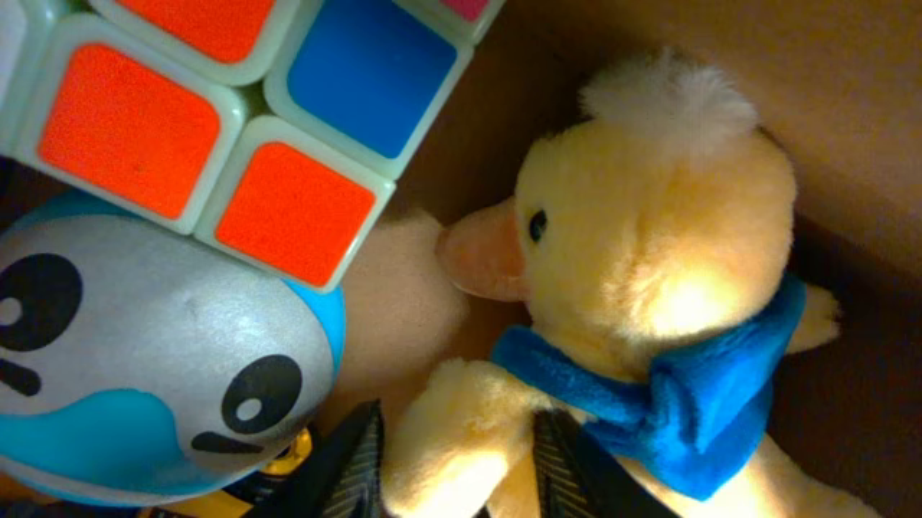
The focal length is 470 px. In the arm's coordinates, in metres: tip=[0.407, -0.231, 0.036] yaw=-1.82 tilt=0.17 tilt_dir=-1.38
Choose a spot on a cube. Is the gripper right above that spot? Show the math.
Cube: at (298, 199)
Going straight down, the gripper lands at: (457, 425)
Gap right in the image ~ -0.023 m
Gap up in the image ~ 0.052 m
Image right, in the arm's axes = (cos(yaw), sin(yaw)) = (cos(-1.82), sin(-1.82)) = (-0.247, -0.969)
Image up, in the arm's axes = (-sin(yaw), cos(yaw)) = (0.969, -0.247)
Move = gap right * image right + gap up * image up = -0.023 * (-0.247, -0.969) + 0.052 * (0.969, -0.247) = (0.056, 0.009) m
Target = tip + move = (0.407, -0.231) + (0.056, 0.009) = (0.463, -0.222) m
Distance to move = sqrt(0.056**2 + 0.009**2) = 0.057 m
Lined up (within 0.02 m)? 0.057 >= 0.02, so no
